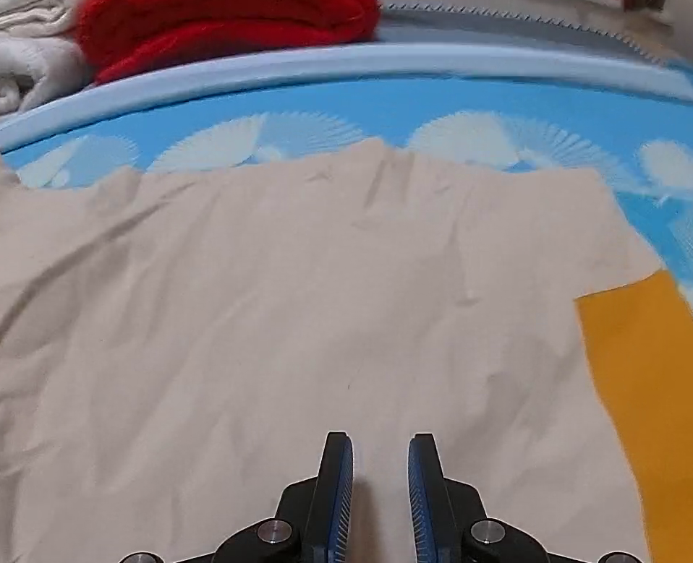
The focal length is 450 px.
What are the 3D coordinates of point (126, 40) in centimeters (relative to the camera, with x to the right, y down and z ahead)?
(-42.2, -47.0, 69.3)

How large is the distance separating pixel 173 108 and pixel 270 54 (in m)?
0.208

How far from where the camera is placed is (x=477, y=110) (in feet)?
1.790

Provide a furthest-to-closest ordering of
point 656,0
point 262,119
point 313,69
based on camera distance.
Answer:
point 656,0, point 313,69, point 262,119

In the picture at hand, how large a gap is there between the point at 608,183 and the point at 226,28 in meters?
0.677

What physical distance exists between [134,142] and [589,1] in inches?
50.03

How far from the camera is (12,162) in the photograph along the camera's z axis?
58.9 centimetres

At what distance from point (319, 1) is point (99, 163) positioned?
1.491ft

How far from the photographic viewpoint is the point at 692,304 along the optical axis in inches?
11.35

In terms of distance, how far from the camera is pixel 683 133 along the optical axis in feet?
1.805

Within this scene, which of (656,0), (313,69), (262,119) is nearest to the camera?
(262,119)

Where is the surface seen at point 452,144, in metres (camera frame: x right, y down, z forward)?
(0.113, -0.151, 0.463)

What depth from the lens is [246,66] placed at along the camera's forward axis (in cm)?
68.0

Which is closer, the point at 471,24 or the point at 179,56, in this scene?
the point at 179,56

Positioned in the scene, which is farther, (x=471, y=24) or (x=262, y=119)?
(x=471, y=24)

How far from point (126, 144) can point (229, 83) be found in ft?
0.635

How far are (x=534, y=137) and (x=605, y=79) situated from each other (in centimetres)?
36.6

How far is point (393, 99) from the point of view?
1.906 ft

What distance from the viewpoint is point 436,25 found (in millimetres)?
938

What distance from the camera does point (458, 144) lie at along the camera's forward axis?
0.462 meters

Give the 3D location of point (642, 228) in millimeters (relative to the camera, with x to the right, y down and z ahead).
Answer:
(283, -58, 362)

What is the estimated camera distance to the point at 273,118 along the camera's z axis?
0.552 meters

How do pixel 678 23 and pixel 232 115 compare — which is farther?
pixel 678 23
